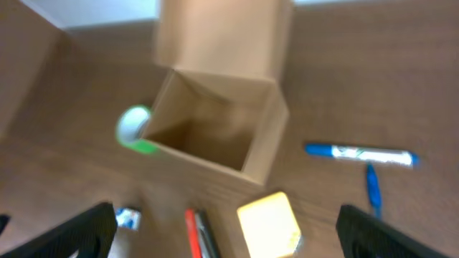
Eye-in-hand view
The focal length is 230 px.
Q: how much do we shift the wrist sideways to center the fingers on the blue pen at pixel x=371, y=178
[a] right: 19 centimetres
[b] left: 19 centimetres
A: a
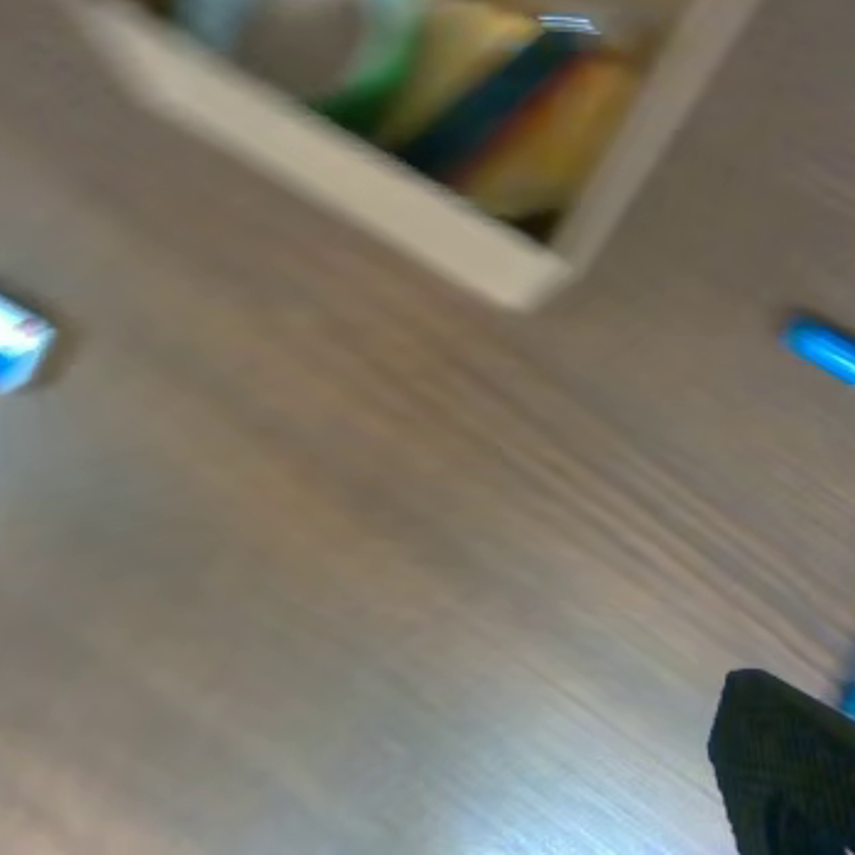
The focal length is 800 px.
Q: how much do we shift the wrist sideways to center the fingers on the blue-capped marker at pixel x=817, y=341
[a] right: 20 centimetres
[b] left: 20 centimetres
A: a
